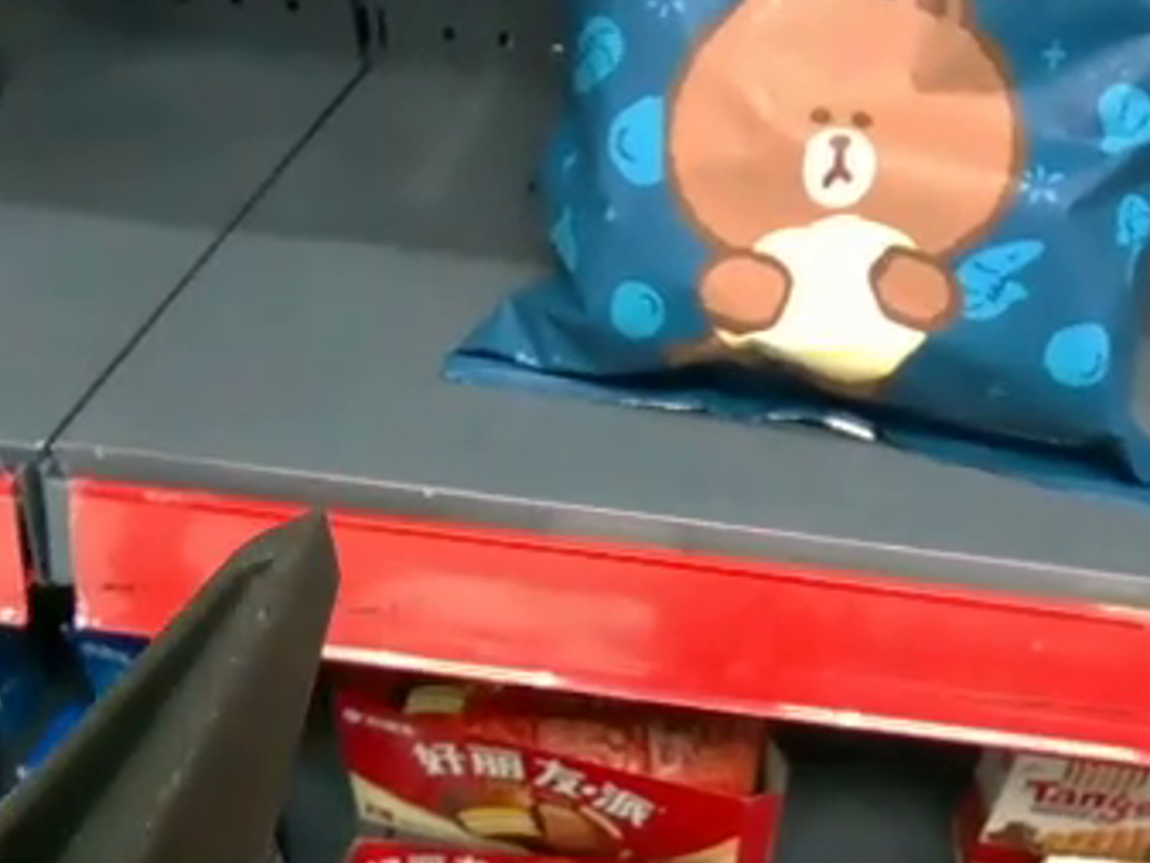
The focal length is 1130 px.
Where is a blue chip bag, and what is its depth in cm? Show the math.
Position in the image: (858, 179)
Endpoints: (552, 238), (1149, 243)
Size in pixels = √((1149 − 552)² + (243 − 238)²) = 597 px
True size ≈ 16.0 cm
Depth = focal length × true size / size in pixels = 1130 × 16.0 / 597 = 30.3 cm
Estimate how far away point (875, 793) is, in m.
0.721
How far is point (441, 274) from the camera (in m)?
0.373
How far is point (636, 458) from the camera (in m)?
0.312
